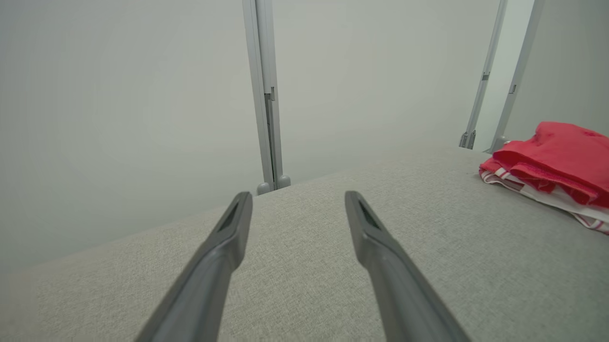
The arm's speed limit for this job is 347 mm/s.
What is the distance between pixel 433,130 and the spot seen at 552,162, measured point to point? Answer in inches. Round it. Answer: 30 inches
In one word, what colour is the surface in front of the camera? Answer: Grey
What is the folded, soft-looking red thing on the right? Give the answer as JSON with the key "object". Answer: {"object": "folded cloth"}
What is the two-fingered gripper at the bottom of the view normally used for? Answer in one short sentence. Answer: It is used to grasp and hold objects.
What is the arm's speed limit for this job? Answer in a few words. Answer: 347 mm/s
